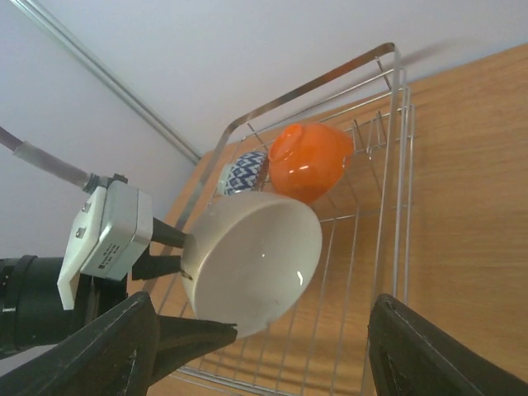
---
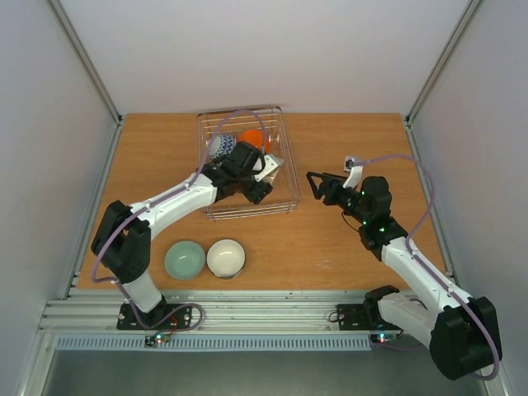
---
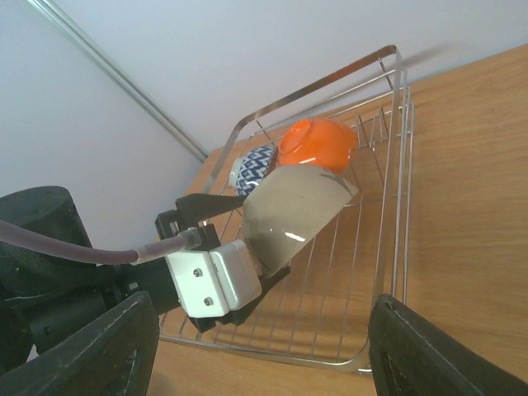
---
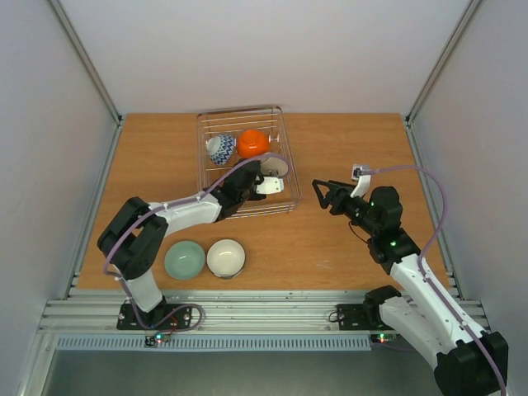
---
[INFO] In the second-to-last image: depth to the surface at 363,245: 0.391 metres.
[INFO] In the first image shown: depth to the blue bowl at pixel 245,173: 0.426 metres.
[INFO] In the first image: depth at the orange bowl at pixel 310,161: 0.355 metres.
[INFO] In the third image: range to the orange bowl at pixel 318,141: 0.388 metres.
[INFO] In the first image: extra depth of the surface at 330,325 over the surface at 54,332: 0.140 metres.
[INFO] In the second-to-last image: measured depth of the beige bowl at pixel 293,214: 0.257 metres.
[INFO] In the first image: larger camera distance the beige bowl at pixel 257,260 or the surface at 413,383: The beige bowl at pixel 257,260.
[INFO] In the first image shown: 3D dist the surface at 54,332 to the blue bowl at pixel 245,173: 0.277 metres.
